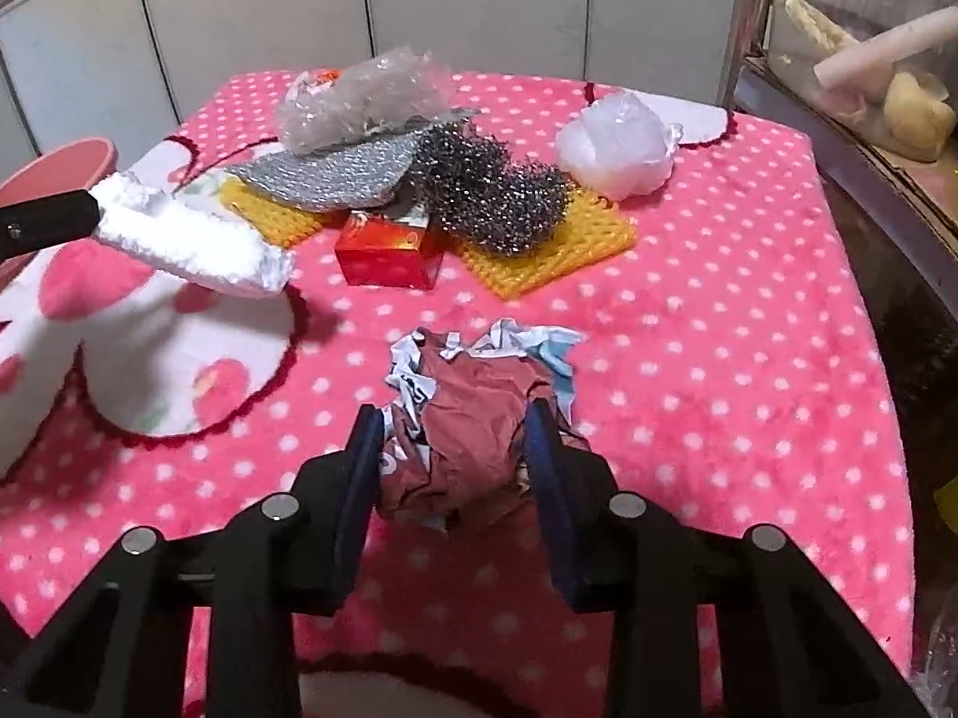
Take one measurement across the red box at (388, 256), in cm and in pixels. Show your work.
Real size ≈ 3.0 cm
Edges: (386, 287), (391, 220)
Apparent size = √((391 - 386)² + (287 - 220)²) = 67 px
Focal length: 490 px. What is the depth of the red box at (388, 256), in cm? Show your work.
Depth = focal length · real size / apparent size = 490 · 3.0 / 67 = 21.9 cm
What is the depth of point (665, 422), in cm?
16.1
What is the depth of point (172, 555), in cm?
6.4
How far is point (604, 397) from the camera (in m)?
0.172
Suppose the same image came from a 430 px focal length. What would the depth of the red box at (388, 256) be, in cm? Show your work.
Depth = focal length · real size / apparent size = 430 · 3.0 / 67 = 19.3 cm
